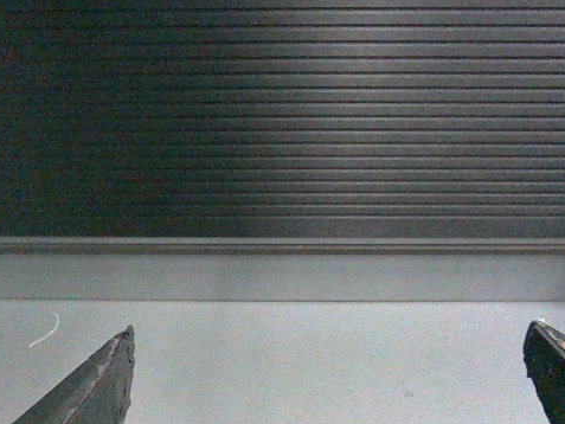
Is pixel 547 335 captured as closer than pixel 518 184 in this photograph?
Yes

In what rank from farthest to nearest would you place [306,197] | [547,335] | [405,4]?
[306,197] > [405,4] > [547,335]

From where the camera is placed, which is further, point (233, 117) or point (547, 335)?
point (233, 117)

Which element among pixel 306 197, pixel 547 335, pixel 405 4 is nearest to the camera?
pixel 547 335

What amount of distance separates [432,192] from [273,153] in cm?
28.4

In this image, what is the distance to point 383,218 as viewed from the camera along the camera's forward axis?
33.75 inches

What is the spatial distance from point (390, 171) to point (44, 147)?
0.571 metres

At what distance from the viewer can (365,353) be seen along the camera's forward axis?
87.8 cm

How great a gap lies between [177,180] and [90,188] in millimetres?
151

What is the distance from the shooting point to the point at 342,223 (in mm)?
865

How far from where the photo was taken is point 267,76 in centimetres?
74.5

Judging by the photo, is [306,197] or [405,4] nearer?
[405,4]

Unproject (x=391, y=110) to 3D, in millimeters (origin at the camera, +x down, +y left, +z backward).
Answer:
(-160, -173, -773)

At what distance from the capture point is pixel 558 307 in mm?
994

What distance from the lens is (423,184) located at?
32.58 inches

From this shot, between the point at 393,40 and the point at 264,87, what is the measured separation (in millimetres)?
202

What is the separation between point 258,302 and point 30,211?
0.472 m

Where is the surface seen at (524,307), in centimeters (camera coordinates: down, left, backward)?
(20.0, -50.5, -99.7)

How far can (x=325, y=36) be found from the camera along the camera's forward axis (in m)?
0.709

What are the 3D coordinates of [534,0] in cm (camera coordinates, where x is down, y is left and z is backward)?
(-29.7, -35.5, -69.4)

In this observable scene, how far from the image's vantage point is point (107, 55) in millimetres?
725

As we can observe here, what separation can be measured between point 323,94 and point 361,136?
0.297ft

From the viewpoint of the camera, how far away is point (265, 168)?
81.4cm
